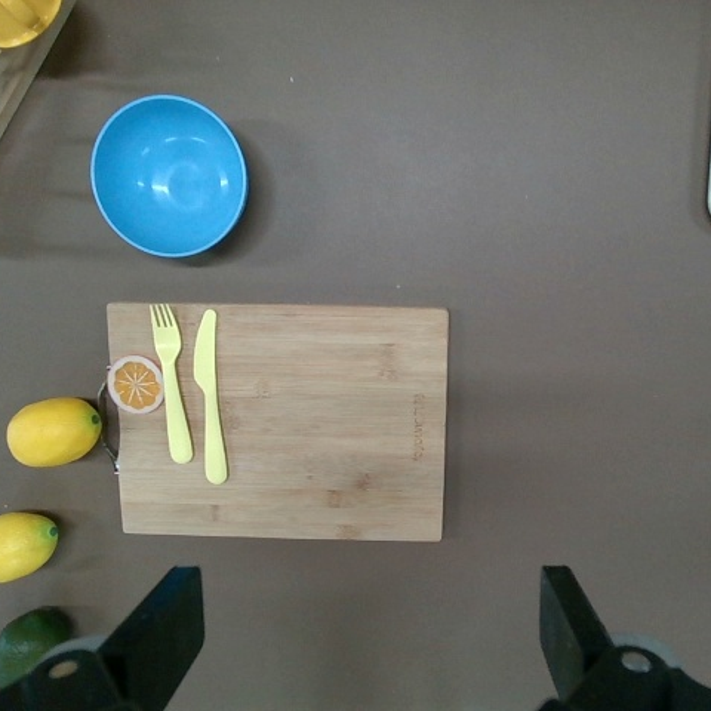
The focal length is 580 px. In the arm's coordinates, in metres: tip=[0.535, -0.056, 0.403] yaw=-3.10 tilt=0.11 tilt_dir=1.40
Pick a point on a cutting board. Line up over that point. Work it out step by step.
Cutting board: pixel (334, 391)
Where the gripper would land: (407, 345)
Offset right in the picture ≈ -0.073 m
Offset up in the picture ≈ -0.043 m
Picture right, in the arm's axes = (cos(yaw), sin(yaw)) = (cos(-3.10), sin(-3.10)) = (-0.999, -0.042)
Picture up, in the arm's axes = (-sin(yaw), cos(yaw)) = (0.042, -0.999)
Move = offset right × picture right + offset up × picture up = -0.073 × (-0.999, -0.042) + (-0.043) × (0.042, -0.999) = (0.071, 0.046) m
Target = tip + move = (0.535, -0.056) + (0.071, 0.046) = (0.606, -0.010) m
Length of the move = √(0.071² + 0.046²) = 0.085 m
Lined up before the move (within 0.02 m)? 0.085 ≥ 0.02, so no
